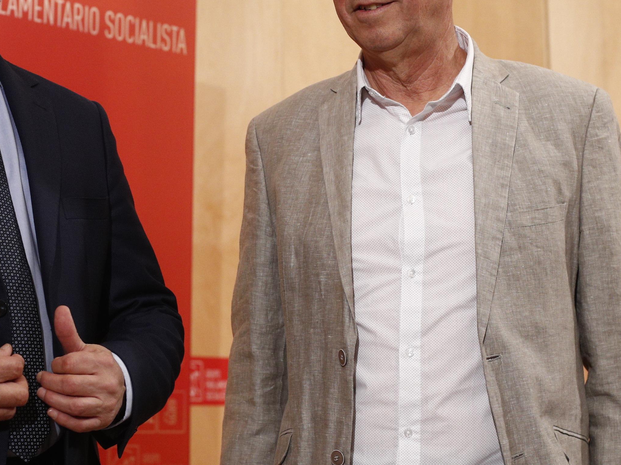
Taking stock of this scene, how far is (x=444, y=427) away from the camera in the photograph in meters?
1.97

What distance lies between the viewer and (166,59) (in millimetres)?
3546

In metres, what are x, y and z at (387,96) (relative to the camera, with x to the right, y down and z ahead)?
(0.14, -0.25, 2.24)

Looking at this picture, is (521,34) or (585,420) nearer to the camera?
(585,420)

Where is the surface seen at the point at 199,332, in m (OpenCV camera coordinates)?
(-0.42, 0.39, 4.55)

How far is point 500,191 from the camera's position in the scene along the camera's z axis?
2.06 m

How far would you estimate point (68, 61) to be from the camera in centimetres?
325

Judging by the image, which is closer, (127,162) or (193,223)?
(127,162)

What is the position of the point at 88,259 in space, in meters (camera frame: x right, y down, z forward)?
(-0.37, 0.05, 1.97)

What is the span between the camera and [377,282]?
2045 millimetres

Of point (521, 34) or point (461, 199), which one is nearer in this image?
point (461, 199)

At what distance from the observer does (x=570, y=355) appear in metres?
2.08

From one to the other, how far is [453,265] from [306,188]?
0.31 m

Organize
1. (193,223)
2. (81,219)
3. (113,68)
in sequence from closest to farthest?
(81,219) < (113,68) < (193,223)

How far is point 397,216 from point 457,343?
0.24m

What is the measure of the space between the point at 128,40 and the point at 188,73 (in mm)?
284

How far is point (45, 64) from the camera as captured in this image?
3.19 meters

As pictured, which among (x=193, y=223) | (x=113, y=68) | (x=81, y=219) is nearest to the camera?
(x=81, y=219)

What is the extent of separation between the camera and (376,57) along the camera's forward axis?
7.32ft

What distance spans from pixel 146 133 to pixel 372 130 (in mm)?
1450

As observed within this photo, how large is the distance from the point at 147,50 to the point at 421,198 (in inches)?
63.6

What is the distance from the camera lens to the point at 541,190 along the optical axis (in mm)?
2085

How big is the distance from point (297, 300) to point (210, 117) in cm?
267
